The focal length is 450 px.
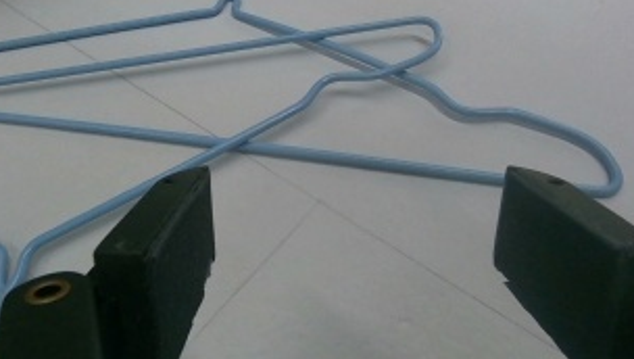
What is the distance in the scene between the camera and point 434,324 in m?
0.155

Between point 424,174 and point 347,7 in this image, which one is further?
point 347,7

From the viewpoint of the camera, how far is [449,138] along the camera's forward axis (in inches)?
8.05

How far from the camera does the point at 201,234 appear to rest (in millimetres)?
88

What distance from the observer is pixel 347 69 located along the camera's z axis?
0.234 meters

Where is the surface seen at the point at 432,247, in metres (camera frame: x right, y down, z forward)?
(0.044, 0.026, 0.173)

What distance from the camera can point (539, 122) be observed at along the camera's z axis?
208mm

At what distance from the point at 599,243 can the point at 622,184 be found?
14.0 cm

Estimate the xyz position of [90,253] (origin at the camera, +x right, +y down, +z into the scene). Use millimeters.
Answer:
(-87, 29, 173)

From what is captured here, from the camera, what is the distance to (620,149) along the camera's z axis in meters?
0.199

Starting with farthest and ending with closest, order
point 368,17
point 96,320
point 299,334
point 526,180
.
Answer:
point 368,17
point 299,334
point 526,180
point 96,320

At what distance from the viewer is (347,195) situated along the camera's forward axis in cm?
18.8

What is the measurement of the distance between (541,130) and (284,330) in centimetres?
14.5

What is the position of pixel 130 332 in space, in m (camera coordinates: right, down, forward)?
(-0.028, 0.023, 0.068)

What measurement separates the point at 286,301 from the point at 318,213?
0.125ft

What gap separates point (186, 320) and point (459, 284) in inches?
4.41

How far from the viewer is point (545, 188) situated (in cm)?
8.9

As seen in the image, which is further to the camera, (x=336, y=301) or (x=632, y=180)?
(x=632, y=180)

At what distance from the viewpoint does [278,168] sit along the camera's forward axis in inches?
7.75

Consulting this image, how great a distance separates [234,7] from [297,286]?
177 millimetres

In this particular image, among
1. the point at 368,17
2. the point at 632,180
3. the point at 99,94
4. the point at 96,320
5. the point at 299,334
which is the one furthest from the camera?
the point at 368,17

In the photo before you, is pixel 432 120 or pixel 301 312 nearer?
pixel 301 312

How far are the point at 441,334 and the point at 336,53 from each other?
152 mm
